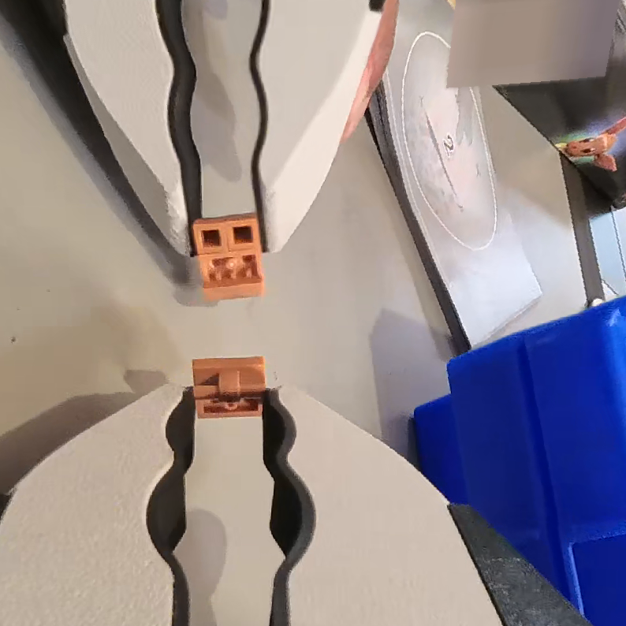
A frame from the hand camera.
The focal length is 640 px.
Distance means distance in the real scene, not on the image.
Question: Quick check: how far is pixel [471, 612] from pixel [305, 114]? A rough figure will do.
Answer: 11 cm.

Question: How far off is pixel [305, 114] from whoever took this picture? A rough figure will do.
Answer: 15 cm.

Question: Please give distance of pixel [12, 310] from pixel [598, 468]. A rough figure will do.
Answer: 16 cm.

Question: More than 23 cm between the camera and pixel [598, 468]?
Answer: No.

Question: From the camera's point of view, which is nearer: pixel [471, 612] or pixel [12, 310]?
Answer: Pixel [471, 612].

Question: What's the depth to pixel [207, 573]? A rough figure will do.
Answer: 15 cm.

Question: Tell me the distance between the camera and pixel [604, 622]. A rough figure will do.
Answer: 17 cm.

